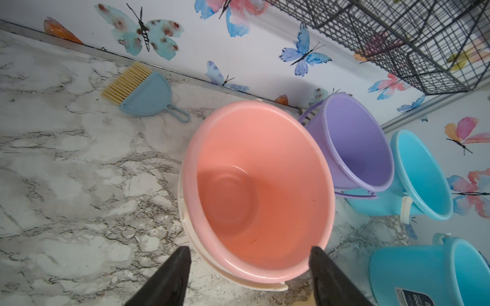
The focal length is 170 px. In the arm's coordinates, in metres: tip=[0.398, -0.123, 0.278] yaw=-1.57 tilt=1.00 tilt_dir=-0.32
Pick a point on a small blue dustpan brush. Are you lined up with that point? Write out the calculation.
Small blue dustpan brush: pixel (146, 92)
Where the gripper would land, going straight down: (208, 250)
Gap right in the picture ≈ -0.123 m
Gap up in the picture ≈ 0.284 m
Picture right, in the arm's axes = (cos(yaw), sin(yaw)) = (cos(-1.57), sin(-1.57)) = (0.001, -1.000)
Picture up, in the arm's axes = (-sin(yaw), cos(yaw)) = (1.000, 0.001)
Move = gap right × picture right + gap up × picture up = -0.123 × (0.001, -1.000) + 0.284 × (1.000, 0.001) = (0.284, 0.123) m
Target = tip + move = (0.398, -0.123) + (0.284, 0.123) = (0.682, 0.000) m
Length of the move = √(0.284² + 0.123²) = 0.309 m
Lined up (within 0.02 m)? 0.309 ≥ 0.02, so no
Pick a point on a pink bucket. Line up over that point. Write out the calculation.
Pink bucket: pixel (260, 185)
Where the gripper would land, going straight down: (208, 250)
Gap right in the picture ≈ 0.145 m
Gap up in the picture ≈ 0.119 m
Picture right, in the arm's axes = (cos(yaw), sin(yaw)) = (cos(-1.57), sin(-1.57)) = (0.001, -1.000)
Picture up, in the arm's axes = (-sin(yaw), cos(yaw)) = (1.000, 0.001)
Move = gap right × picture right + gap up × picture up = 0.145 × (0.001, -1.000) + 0.119 × (1.000, 0.001) = (0.119, -0.145) m
Target = tip + move = (0.398, -0.123) + (0.119, -0.145) = (0.517, -0.268) m
Length of the move = √(0.119² + (-0.145)²) = 0.188 m
Lined up before the move (within 0.02 m)? 0.188 ≥ 0.02, so no
